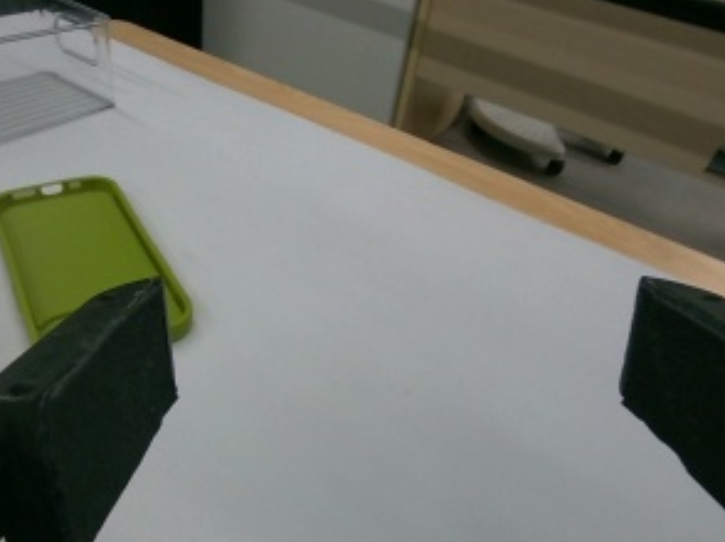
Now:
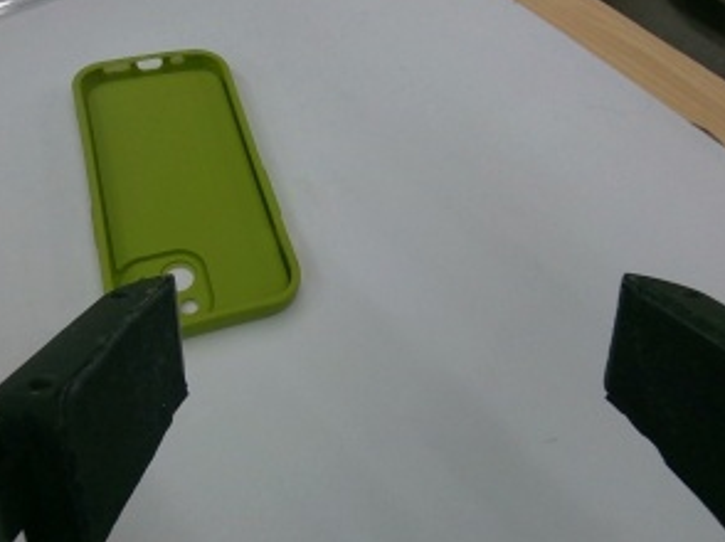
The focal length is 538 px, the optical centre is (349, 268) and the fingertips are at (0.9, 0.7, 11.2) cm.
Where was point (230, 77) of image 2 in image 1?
[121, 193]
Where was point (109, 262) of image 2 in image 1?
[32, 320]
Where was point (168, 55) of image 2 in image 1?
[67, 181]
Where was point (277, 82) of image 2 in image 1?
[158, 194]
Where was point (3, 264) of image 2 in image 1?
out of view
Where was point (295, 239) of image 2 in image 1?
[187, 289]
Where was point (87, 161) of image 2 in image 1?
[5, 254]
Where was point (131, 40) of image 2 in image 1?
[34, 178]
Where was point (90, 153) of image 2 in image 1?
[7, 249]
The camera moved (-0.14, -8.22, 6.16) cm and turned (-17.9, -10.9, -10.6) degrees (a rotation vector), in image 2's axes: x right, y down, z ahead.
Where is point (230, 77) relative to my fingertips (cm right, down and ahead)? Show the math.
In image 1: (121, 193)
Lens distortion: small
Without the rotation = (121, 193) rotated by (17.9, 10.9, 10.6) degrees = (251, -17)
Shift in y = -17 − 77 = -94 px
Pixels from centre = -17 − 268 = -285 px
Depth = (focal length × move down − pixels from centre × move ahead) / shift = (538 × (-8.22) − (-285) × 6.16) / (-94) = (-4422.36 − (-1755.6)) / (-94) = -2666.76 / (-94) = 28.4 cm
Right of the camera = (x − centre x) × depth / focal length = (230 − 349) × 28.4 / 538 = -6.3 cm
Down from the camera = (y − centre y) × depth / focal length = (77 − 268) × 28.4 / 538 = -10.1 cm
From the fingertips = (right, down, depth) − fingertips = (-6.3, -10.1, 28.4) − (0.9, 0.7, 11.2) = (-7.2, -10.8, 17.2) cm
Would the fingertips close on that exact spot? no
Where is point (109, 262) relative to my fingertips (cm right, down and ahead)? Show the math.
In image 1: (32, 320)
Lens distortion: small
Without the rotation = (32, 320) rotated by (17.9, 10.9, 10.6) degrees = (161, 106)
Shift in y = 106 − 262 = -156 px
Pixels from centre = 106 − 268 = -162 px
Depth = (focal length × move down − pixels from centre × move ahead) / shift = (538 × (-8.22) − (-162) × 6.16) / (-156) = (-4422.36 − (-997.92)) / (-156) = -3424.44 / (-156) = 22.0 cm
Right of the camera = (x − centre x) × depth / focal length = (109 − 349) × 22.0 / 538 = -9.8 cm
Down from the camera = (y − centre y) × depth / focal length = (262 − 268) × 22.0 / 538 = -0.2 cm
From the fingertips = (right, down, depth) − fingertips = (-9.8, -0.2, 22.0) − (0.9, 0.7, 11.2) = (-10.7, -0.9, 10.8) cm
Would the fingertips close on that exact spot? no
